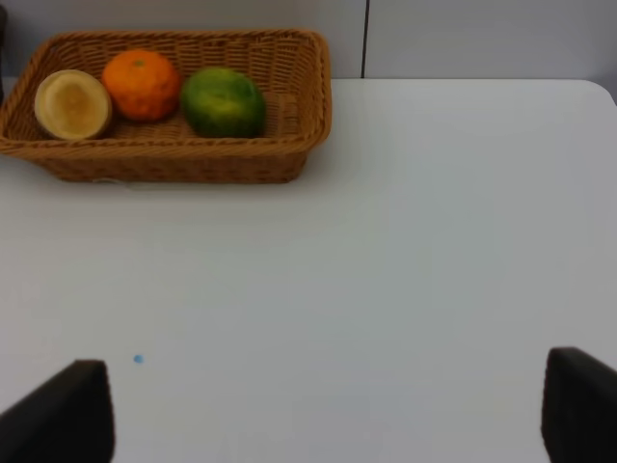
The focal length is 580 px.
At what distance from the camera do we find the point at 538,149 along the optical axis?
57.2 centimetres

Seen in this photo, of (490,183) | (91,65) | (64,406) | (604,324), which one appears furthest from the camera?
(91,65)

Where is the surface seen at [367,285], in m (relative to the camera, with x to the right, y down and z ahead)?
(0.049, 0.040, 0.464)

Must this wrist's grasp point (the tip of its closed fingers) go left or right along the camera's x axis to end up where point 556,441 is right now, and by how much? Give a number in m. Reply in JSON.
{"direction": "right", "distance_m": 0.044}

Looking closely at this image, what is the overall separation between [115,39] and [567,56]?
0.475 meters

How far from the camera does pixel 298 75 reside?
608 millimetres

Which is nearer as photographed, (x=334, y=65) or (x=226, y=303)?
(x=226, y=303)

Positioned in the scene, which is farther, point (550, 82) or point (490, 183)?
point (550, 82)

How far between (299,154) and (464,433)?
256mm

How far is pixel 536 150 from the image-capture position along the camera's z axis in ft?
1.868

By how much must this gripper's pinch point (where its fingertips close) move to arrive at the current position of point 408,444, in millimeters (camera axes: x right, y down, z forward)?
(61, 104, 259)

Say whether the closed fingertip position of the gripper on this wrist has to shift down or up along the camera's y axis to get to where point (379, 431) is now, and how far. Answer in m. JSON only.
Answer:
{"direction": "down", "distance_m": 0.098}

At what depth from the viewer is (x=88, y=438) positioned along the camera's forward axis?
10.8 cm

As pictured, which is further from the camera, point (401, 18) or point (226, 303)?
point (401, 18)

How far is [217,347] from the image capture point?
0.430m

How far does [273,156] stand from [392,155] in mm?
136

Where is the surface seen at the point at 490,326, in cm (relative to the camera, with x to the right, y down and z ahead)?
(13.7, 6.8, 43.6)

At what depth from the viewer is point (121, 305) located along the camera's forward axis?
0.457 m

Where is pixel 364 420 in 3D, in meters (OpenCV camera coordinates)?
(0.039, 0.123, 0.390)

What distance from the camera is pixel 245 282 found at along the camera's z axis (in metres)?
0.469

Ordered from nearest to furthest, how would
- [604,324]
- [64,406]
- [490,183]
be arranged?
[64,406] < [604,324] < [490,183]

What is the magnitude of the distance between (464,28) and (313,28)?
0.156 meters

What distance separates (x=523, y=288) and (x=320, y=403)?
0.613 ft

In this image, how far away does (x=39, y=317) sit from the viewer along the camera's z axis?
45.1 centimetres

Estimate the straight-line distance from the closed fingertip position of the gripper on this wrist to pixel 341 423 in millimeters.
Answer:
286

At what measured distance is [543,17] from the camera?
59.7 centimetres

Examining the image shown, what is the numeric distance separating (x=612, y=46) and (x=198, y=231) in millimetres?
475
